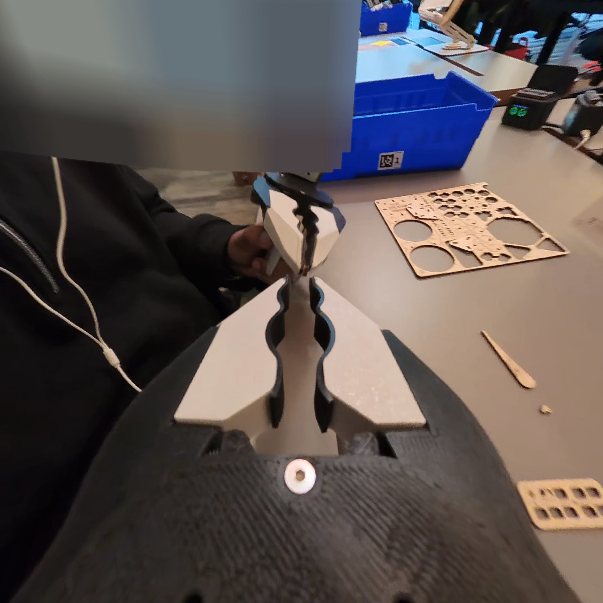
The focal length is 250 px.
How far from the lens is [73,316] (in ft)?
0.609

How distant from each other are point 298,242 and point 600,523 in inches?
10.22

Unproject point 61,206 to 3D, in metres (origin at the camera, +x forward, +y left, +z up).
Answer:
(0.191, 0.181, 0.071)

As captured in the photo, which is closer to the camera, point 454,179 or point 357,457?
point 357,457

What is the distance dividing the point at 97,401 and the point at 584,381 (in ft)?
1.278

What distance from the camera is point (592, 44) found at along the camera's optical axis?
203.7 cm

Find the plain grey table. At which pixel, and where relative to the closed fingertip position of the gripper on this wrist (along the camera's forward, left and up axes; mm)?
(423, 325), offset (113, -128, -40)

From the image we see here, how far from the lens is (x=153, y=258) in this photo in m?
0.271

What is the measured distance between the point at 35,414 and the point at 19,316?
0.061 metres

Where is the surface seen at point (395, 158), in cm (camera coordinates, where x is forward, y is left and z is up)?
(44.5, -16.5, 25.2)

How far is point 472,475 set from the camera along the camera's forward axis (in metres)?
0.054

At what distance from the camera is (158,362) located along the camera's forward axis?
0.788 ft

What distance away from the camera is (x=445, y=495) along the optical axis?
0.155ft

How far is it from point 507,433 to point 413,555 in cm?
22.1

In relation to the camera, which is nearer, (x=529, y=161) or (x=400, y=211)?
(x=400, y=211)

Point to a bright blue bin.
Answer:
[415,130]

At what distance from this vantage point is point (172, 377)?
7.5 centimetres

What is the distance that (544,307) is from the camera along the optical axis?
263 millimetres

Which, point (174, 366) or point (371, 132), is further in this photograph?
point (371, 132)
